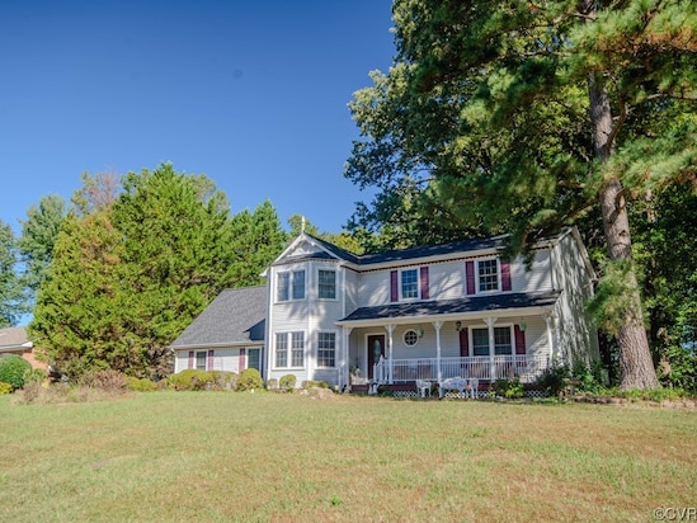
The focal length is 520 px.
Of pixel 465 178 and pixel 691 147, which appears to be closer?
pixel 691 147

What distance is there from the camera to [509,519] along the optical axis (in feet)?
17.1

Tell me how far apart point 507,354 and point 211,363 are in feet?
50.4

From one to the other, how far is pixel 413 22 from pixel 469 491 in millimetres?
24256

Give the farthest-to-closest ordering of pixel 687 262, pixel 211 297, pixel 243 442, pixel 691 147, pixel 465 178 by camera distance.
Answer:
pixel 211 297, pixel 687 262, pixel 465 178, pixel 691 147, pixel 243 442

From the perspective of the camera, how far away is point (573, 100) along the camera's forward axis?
19170 mm

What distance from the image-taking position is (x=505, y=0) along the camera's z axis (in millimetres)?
14213

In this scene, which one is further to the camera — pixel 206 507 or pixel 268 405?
pixel 268 405

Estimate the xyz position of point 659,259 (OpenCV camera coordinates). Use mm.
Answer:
(12778, -77, 21951)

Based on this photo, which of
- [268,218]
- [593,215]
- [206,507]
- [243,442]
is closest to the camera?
[206,507]

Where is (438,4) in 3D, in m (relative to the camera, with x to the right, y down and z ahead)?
(2.64, -7.55, 15.37)

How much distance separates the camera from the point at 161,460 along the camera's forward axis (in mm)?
8182

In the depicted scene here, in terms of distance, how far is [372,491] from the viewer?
6145 millimetres

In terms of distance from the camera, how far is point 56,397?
61.0 ft

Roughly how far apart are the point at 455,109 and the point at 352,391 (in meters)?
14.3

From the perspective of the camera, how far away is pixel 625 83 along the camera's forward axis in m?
12.6

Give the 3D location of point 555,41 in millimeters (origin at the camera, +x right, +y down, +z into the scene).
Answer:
(9441, -10074, 24160)

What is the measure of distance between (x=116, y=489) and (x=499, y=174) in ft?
36.0

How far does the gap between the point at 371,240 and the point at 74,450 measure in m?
32.1

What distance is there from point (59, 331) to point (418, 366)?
66.4 ft

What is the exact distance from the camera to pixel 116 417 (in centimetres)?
1327

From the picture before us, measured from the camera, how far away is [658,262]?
22174mm

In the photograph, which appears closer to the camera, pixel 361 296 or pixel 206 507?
pixel 206 507
